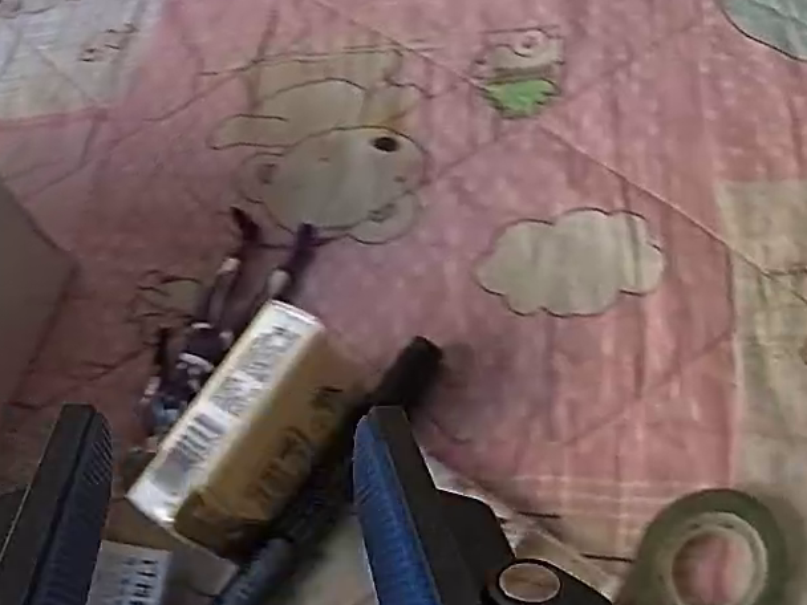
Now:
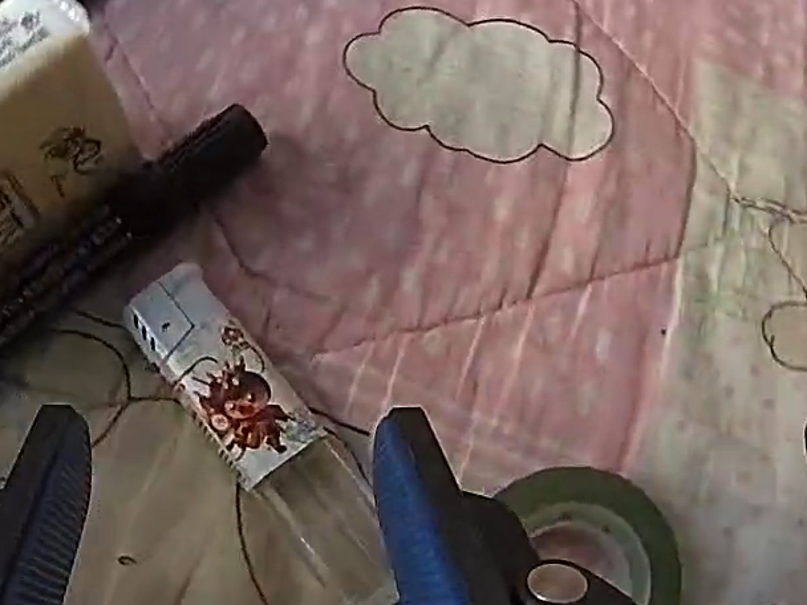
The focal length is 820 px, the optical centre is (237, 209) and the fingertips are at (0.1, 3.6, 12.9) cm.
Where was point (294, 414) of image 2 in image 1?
[510, 518]
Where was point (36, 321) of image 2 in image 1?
[331, 513]
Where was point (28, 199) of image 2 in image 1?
[306, 438]
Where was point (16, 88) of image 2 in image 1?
[289, 375]
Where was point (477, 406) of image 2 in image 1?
[624, 477]
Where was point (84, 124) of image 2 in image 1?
[331, 382]
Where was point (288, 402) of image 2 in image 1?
[504, 512]
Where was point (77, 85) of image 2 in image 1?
[323, 361]
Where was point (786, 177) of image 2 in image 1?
[798, 242]
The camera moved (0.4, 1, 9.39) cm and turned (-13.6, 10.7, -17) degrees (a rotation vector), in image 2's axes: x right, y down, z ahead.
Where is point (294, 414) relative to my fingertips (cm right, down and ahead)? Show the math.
Same point in image 1: (510, 518)
Lens distortion: too large to triangulate
Depth by eye ≈ 15.5 cm
Right of the camera = (x - centre x) × depth / focal length = (294 - 237) × 15.5 / 820 = 1.1 cm
Down from the camera = (y - centre y) × depth / focal length = (414 - 209) × 15.5 / 820 = 3.9 cm
From the fingertips = (right, down, depth) - fingertips = (1.1, 3.9, 15.5) - (0.1, 3.6, 12.9) = (1.0, 0.3, 2.6) cm
If I closed now, would that point be between the fingertips? no
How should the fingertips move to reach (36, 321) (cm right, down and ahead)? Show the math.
Same point in image 1: (331, 513)
Lens distortion: too large to triangulate
Depth by eye ≈ 16.9 cm
Right of the camera ≈ -4.3 cm
Down from the camera ≈ 2.4 cm
From the fingertips = (right, down, depth) - fingertips = (-4.3, 2.4, 16.9) - (0.1, 3.6, 12.9) = (-4.4, -1.2, 4.0) cm
If I closed now, would that point be between the fingertips? no
